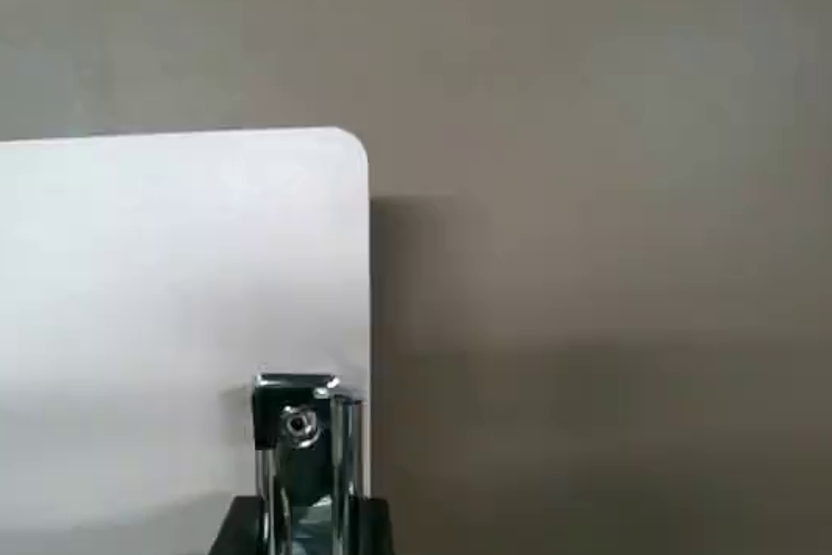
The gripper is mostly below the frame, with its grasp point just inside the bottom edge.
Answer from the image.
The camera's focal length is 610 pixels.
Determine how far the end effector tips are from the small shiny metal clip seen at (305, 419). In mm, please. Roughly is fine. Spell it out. thirty-six millimetres
